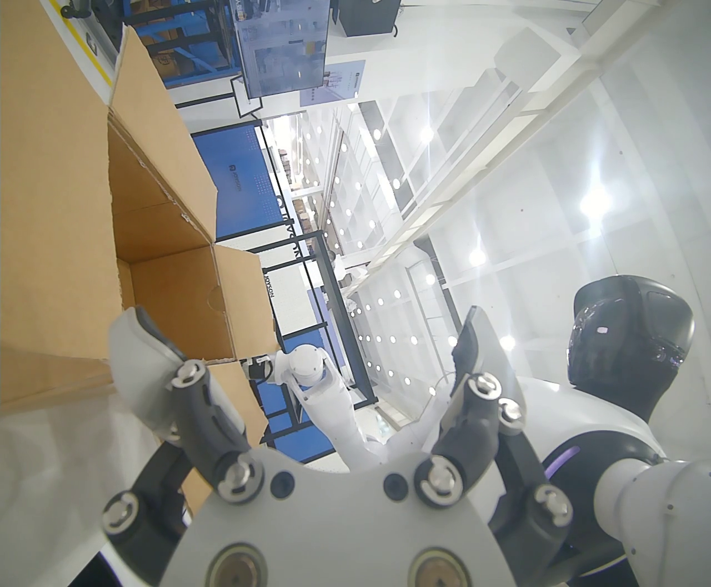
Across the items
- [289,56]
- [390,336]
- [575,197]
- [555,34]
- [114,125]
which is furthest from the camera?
[390,336]

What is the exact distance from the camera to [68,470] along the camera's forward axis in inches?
10.06

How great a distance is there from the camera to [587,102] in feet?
12.96

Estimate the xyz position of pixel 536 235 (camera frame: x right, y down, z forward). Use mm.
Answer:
(3660, -1170, 4816)

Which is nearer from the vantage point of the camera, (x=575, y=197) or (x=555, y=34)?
(x=555, y=34)

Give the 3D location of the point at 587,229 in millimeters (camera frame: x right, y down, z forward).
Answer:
(4251, -1174, 4331)

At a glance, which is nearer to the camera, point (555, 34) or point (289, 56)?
point (289, 56)

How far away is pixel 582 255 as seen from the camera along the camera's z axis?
444.5 centimetres

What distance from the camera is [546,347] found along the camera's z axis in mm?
4914

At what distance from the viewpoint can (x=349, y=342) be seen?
1.18m

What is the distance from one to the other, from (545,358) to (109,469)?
6.39 meters

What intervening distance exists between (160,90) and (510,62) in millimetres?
5390

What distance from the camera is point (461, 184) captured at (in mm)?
5342

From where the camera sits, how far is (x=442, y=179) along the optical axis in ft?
16.18

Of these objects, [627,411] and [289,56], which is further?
[289,56]

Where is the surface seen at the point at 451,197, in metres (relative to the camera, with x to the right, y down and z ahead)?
(2.341, -2.123, 5.516)

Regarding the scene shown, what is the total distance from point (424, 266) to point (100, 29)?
20.180 feet

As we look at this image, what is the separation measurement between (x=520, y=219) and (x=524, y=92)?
2099 millimetres

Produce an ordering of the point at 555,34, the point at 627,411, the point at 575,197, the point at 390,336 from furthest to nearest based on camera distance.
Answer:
1. the point at 390,336
2. the point at 575,197
3. the point at 555,34
4. the point at 627,411

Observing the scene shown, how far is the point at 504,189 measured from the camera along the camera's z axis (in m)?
5.08

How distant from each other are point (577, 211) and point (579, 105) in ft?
5.70

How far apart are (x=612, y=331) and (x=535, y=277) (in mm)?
5658

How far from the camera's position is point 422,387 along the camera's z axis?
6427 millimetres
